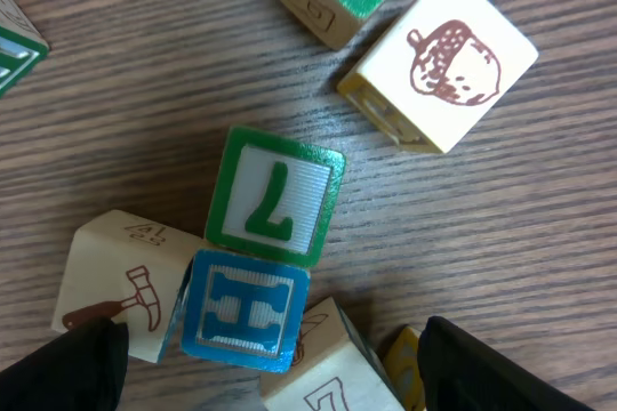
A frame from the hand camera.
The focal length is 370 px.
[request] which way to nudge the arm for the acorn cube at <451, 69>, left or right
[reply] Right
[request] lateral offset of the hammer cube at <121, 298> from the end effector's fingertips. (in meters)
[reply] Left: 0.035m
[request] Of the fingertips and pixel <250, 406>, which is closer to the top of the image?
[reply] The fingertips
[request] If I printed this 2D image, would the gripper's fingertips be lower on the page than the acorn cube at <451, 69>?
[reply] Yes
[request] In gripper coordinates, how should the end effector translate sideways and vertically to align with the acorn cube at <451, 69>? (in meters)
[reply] Right: 0.046m / up: 0.063m
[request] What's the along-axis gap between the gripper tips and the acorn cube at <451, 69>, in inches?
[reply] ~0.8in
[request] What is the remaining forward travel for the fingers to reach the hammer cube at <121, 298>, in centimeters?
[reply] ~0.6cm
